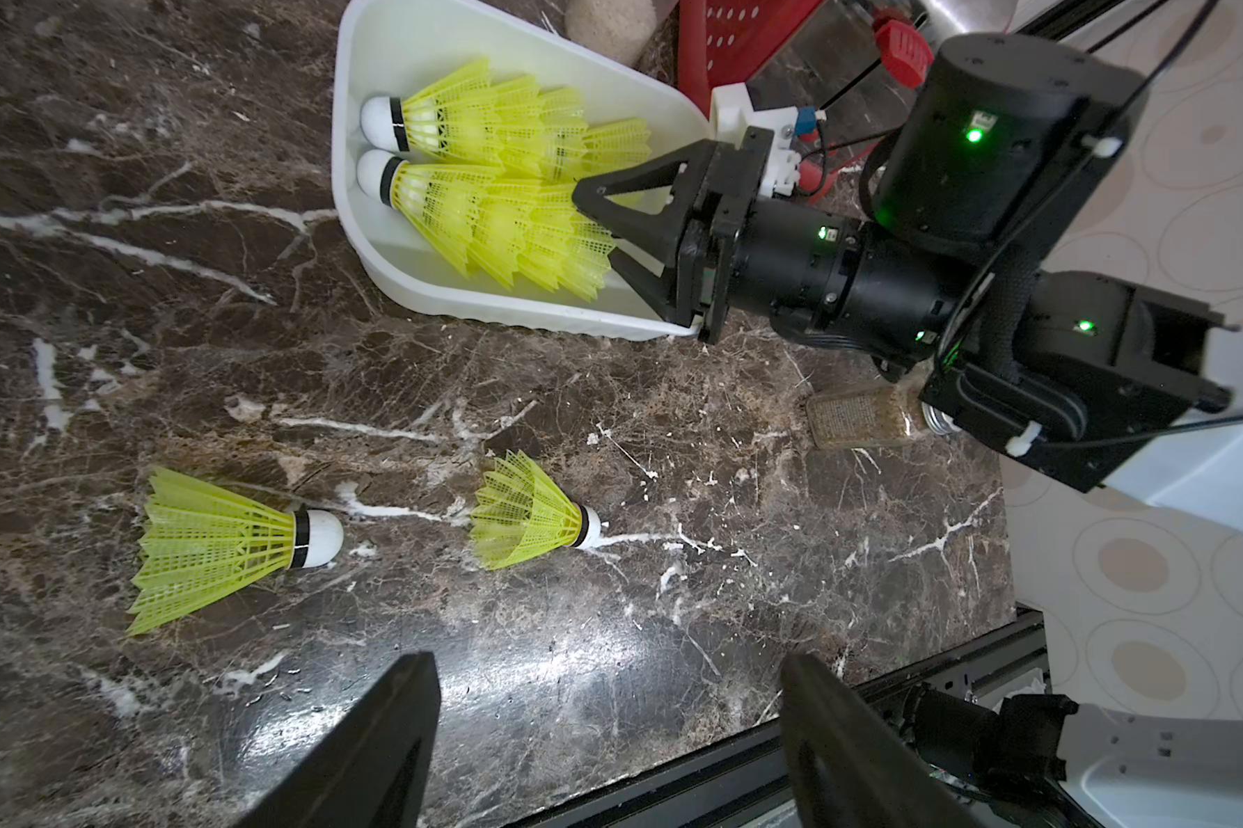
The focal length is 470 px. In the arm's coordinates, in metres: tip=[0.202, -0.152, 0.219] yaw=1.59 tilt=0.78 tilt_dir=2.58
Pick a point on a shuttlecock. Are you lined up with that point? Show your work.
Shuttlecock: at (216, 542)
Spot straight below the gripper: (437, 553)
Error right in the image ≈ -0.097 m
Error up in the image ≈ 0.015 m
Image right, in the arm's axes = (cos(yaw), sin(yaw)) = (cos(1.59), sin(1.59)) = (-0.019, 1.000)
Image up, in the arm's axes = (-sin(yaw), cos(yaw)) = (-1.000, -0.019)
Move = error right × image right + error up × image up = -0.097 × (-0.019, 1.000) + 0.015 × (-1.000, -0.019) = (-0.013, -0.097) m
Goal = tip + move = (0.202, -0.152) + (-0.013, -0.097) = (0.189, -0.249) m
Length of the move = √((-0.013)² + (-0.097)²) = 0.098 m
Lined up (within 0.02 m)? 0.098 ≥ 0.02, so no
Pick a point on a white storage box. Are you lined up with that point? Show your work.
White storage box: at (411, 37)
Spot straight below the gripper: (437, 553)
Error right in the image ≈ -0.037 m
Error up in the image ≈ 0.267 m
Image right, in the arm's axes = (cos(yaw), sin(yaw)) = (cos(1.59), sin(1.59)) = (-0.019, 1.000)
Image up, in the arm's axes = (-sin(yaw), cos(yaw)) = (-1.000, -0.019)
Move = error right × image right + error up × image up = -0.037 × (-0.019, 1.000) + 0.267 × (-1.000, -0.019) = (-0.266, -0.042) m
Goal = tip + move = (0.202, -0.152) + (-0.266, -0.042) = (-0.064, -0.194) m
Length of the move = √((-0.266)² + (-0.042)²) = 0.269 m
Lined up (within 0.02 m)? 0.269 ≥ 0.02, so no
